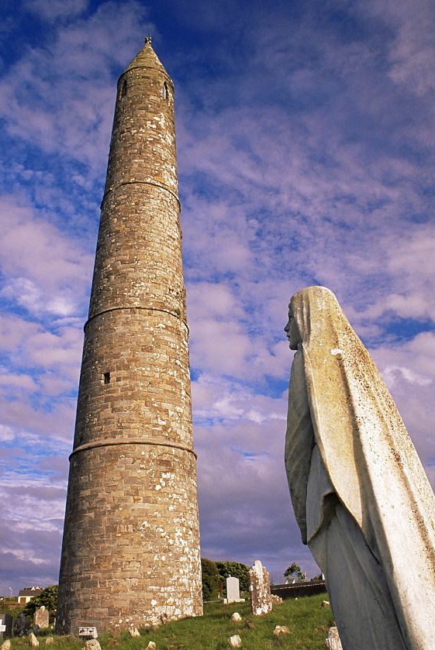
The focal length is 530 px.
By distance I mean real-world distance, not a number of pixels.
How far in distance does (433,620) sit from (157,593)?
11647mm

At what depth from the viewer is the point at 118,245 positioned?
665 inches

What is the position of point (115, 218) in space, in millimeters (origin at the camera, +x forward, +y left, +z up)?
(17412, 3321, 3437)

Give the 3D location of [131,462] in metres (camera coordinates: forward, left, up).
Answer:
(13.79, 2.25, -3.58)

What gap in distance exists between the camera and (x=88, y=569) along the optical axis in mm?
12901

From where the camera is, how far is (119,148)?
742 inches

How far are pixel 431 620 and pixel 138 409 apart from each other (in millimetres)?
12376

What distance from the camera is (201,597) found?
1429 cm

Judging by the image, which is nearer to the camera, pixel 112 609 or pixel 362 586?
pixel 362 586

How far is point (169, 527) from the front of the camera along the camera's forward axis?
44.4 ft

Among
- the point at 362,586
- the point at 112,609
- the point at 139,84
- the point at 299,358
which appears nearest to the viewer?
the point at 362,586

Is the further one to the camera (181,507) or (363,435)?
(181,507)

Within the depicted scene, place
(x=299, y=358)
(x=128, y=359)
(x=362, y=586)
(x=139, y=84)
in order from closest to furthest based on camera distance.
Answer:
(x=362, y=586), (x=299, y=358), (x=128, y=359), (x=139, y=84)

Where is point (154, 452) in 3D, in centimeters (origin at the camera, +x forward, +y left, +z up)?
(1409, 167, -341)

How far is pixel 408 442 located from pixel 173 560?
37.8ft

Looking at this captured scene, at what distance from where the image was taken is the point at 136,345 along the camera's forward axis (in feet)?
50.2

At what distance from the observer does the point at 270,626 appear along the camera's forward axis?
10.6m

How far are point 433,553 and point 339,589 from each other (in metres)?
0.53

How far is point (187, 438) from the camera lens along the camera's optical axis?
15277 millimetres

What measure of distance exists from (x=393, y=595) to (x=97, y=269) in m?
15.5

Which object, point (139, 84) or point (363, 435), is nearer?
point (363, 435)

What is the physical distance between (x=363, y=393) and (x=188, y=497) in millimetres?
12122

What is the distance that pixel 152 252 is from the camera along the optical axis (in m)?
16.8
